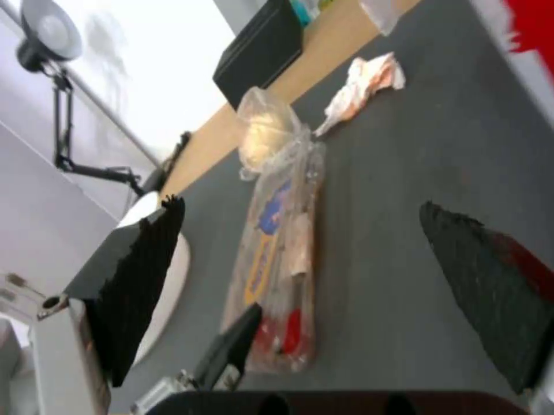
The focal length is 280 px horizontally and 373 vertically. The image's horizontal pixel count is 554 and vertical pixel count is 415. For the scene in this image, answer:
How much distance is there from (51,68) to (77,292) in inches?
35.85

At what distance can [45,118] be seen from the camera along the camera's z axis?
1.039 m

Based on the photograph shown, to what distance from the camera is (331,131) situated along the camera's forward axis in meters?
0.382

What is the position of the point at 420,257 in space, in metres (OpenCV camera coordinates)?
(0.111, 0.029, 0.220)

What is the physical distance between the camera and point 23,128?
1089 millimetres

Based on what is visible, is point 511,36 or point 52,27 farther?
point 52,27

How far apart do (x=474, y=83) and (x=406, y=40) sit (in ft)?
0.442

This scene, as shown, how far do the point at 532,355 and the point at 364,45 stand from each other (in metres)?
0.440

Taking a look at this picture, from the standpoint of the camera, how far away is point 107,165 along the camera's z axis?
3.687 feet

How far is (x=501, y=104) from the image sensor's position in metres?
0.235

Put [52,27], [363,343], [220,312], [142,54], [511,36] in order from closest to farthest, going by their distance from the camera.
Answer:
[511,36] < [363,343] < [220,312] < [52,27] < [142,54]

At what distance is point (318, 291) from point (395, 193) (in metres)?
0.101

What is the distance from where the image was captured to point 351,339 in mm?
225

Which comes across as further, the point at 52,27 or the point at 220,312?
the point at 52,27

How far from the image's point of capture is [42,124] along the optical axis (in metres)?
1.061

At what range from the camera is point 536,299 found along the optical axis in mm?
68

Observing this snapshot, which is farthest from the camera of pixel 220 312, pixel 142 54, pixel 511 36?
pixel 142 54

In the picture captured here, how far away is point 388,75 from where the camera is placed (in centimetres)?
33.6

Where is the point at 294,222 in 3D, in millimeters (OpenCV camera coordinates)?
(16, 11, 291)

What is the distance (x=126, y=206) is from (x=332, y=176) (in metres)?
1.185

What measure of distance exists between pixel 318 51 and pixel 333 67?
106mm

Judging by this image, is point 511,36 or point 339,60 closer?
point 511,36

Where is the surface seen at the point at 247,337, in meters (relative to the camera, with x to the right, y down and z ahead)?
(-0.023, 0.071, 0.206)
